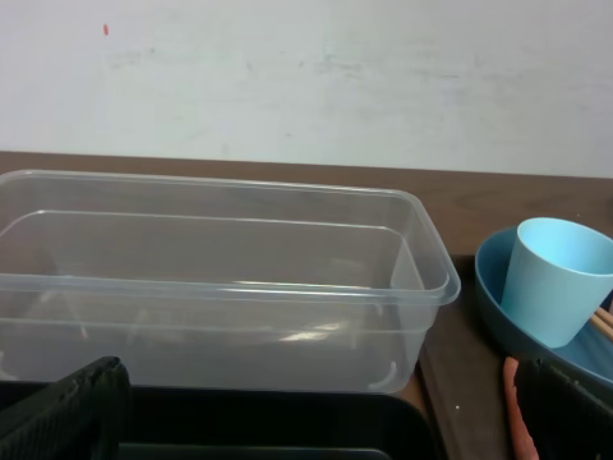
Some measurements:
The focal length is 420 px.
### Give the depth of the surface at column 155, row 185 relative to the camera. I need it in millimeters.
326 millimeters.

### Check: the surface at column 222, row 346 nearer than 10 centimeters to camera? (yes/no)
No.

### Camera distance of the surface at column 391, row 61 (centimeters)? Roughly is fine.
55 centimeters.

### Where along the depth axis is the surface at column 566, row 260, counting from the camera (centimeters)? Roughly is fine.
32 centimeters.

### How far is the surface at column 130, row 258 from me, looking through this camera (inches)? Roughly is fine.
14 inches.

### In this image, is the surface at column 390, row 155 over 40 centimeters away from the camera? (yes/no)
Yes.

